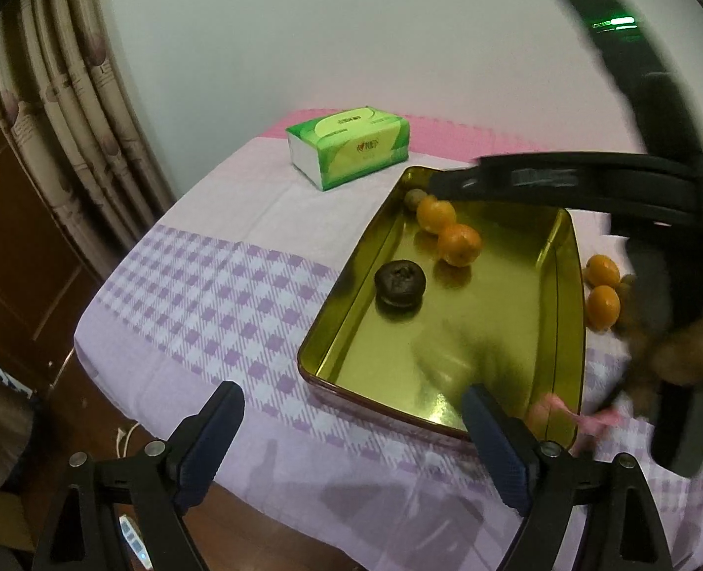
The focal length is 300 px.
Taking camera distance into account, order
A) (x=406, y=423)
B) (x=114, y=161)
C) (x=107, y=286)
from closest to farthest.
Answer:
1. (x=406, y=423)
2. (x=107, y=286)
3. (x=114, y=161)

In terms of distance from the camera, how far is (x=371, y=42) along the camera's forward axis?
41.0cm

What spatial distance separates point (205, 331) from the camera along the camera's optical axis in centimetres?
24.2

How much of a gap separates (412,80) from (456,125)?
113mm

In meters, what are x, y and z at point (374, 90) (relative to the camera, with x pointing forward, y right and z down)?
(0.488, 0.043, -0.370)

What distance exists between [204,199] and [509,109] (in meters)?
0.508

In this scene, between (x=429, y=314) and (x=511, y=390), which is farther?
(x=429, y=314)

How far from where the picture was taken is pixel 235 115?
0.643m

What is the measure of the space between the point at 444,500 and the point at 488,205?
26.8 centimetres

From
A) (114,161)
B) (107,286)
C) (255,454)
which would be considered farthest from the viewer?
(114,161)

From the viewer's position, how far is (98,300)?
283 mm

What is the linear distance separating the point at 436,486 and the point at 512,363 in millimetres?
108

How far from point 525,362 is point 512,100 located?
0.441 m

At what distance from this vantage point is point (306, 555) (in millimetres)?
515

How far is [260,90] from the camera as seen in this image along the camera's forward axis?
56.6 cm

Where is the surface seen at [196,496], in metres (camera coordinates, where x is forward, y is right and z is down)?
(0.061, -0.043, 0.058)

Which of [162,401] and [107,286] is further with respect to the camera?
[107,286]

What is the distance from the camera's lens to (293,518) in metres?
0.150

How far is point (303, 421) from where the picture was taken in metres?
0.192

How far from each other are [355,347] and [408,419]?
8.5cm

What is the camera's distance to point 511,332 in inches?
8.64

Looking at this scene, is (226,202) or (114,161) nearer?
(226,202)

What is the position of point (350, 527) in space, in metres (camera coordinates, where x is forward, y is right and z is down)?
(0.145, -0.001, 0.150)
